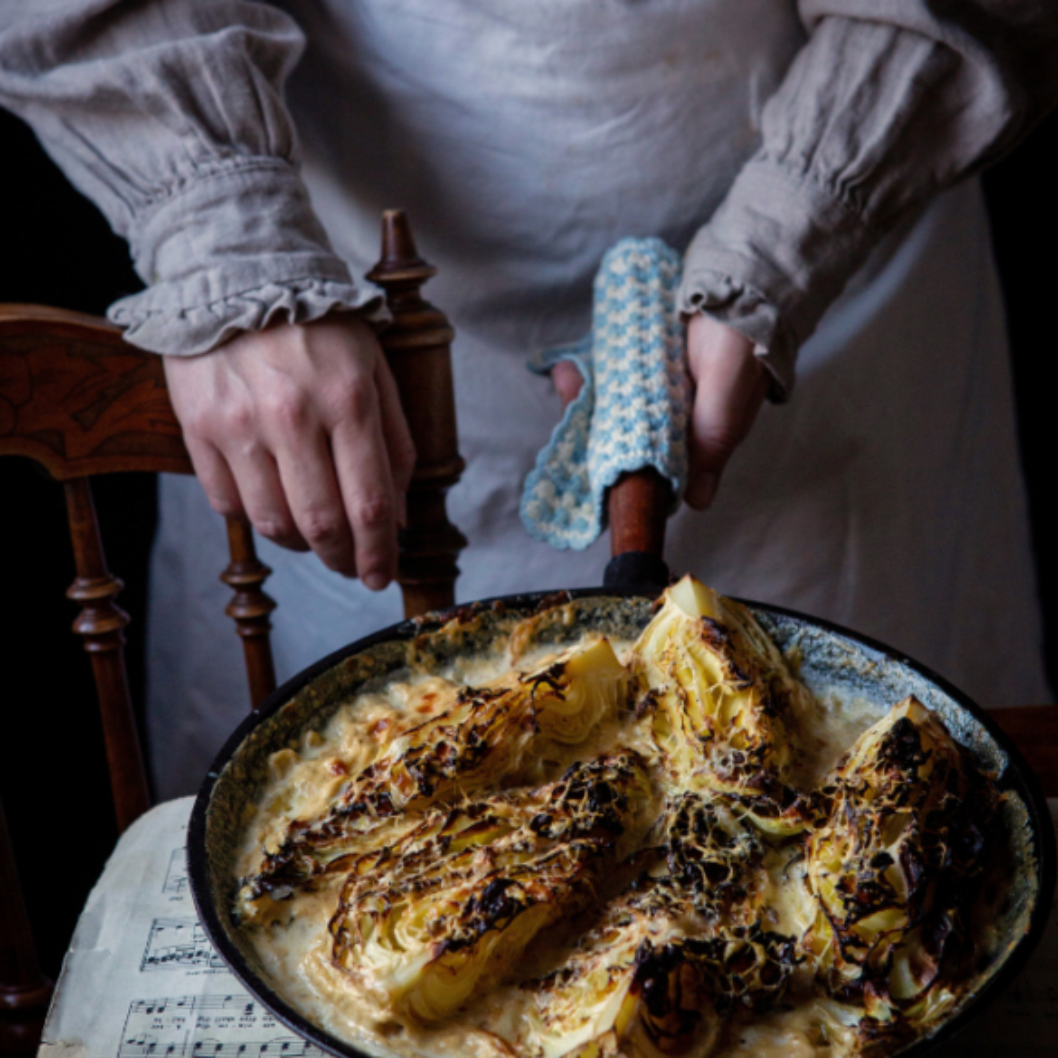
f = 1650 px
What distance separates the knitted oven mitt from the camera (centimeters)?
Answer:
roughly 70.4 centimetres
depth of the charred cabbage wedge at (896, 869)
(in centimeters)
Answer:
roughly 50.2 centimetres
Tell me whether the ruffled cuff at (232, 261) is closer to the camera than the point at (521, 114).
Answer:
yes
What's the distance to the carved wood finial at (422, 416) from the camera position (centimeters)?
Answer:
roughly 72.3 centimetres
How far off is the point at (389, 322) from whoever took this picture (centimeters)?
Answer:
roughly 69.8 centimetres
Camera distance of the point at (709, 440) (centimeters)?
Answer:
roughly 72.0 centimetres
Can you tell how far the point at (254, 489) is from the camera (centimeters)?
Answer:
roughly 69.1 centimetres
